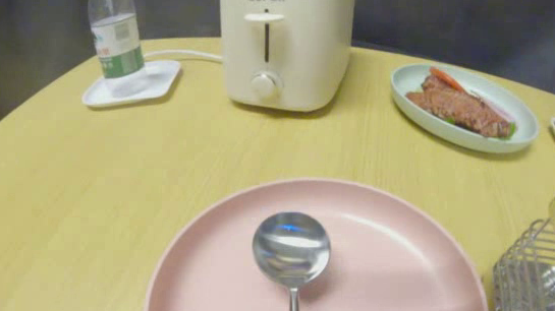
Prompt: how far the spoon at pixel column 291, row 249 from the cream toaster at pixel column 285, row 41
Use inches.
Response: Just about 9.4 inches.

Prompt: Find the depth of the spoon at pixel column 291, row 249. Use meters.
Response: Maybe 0.188 meters.

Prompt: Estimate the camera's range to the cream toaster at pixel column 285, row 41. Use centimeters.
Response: Around 32.2 centimeters.

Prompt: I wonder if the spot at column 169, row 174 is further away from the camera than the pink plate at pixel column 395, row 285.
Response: Yep

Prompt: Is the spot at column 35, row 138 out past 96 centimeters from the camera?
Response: Nope

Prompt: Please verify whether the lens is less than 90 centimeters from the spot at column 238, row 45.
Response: Yep

